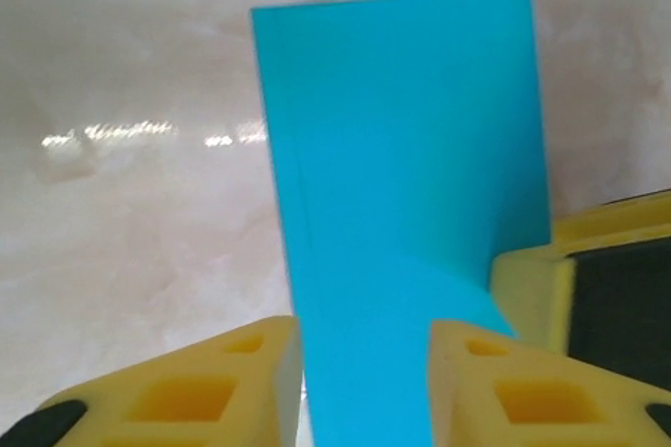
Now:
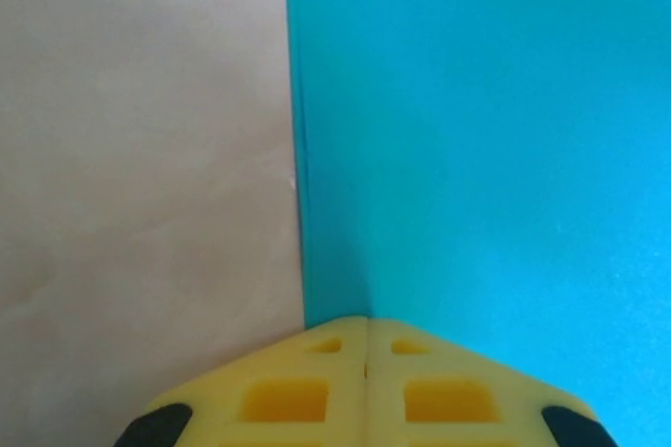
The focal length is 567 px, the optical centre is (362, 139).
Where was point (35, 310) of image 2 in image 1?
[166, 294]
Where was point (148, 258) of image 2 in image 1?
[213, 272]
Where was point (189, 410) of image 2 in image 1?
on the gripper
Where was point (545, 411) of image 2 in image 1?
on the gripper
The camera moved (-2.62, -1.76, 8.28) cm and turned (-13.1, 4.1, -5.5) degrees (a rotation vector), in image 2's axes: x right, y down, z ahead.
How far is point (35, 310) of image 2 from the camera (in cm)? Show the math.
In image 1: (166, 294)
Lens distortion: small
With the camera's turn undone = (166, 294) rotated by (13.1, -4.1, 5.5) degrees = (118, 142)
Shift in y = 142 − 310 = -168 px
Pixels from centre = 142 − 139 = 3 px
Depth = (focal length × move down − pixels from centre × move ahead) / shift = (567 × (-1.76) − 3 × 8.28) / (-168) = (-997.92 − 24.84) / (-168) = -1022.76 / (-168) = 6.1 cm
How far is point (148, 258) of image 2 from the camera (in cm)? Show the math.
In image 1: (213, 272)
Lens distortion: small
With the camera's turn undone = (213, 272) rotated by (13.1, -4.1, 5.5) degrees = (167, 125)
Shift in y = 125 − 258 = -133 px
Pixels from centre = 125 − 139 = -14 px
Depth = (focal length × move down − pixels from centre × move ahead) / shift = (567 × (-1.76) − (-14) × 8.28) / (-133) = (-997.92 − (-115.92)) / (-133) = -882 / (-133) = 6.6 cm
